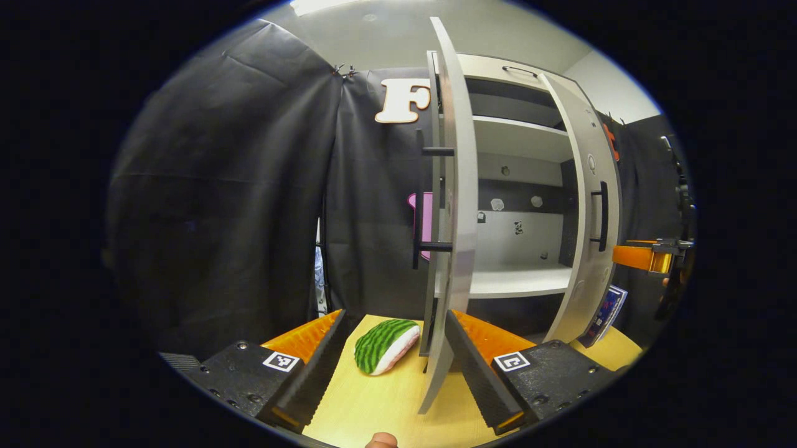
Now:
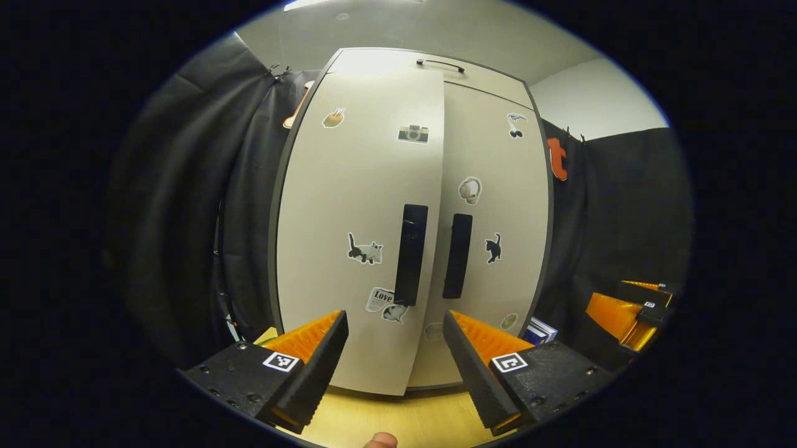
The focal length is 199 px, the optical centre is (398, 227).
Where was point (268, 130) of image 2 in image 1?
[356, 125]
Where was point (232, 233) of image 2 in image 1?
[334, 222]
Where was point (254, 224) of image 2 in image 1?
[359, 211]
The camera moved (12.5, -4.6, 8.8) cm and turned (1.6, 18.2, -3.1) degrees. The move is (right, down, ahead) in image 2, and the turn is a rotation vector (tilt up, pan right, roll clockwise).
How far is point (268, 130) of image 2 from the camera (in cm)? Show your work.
Match in image 1: (356, 125)
Lens distortion: too large to triangulate
Depth: about 50.4 cm
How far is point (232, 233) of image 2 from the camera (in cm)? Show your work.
Match in image 1: (334, 222)
Lens distortion: too large to triangulate
Depth: about 50.4 cm
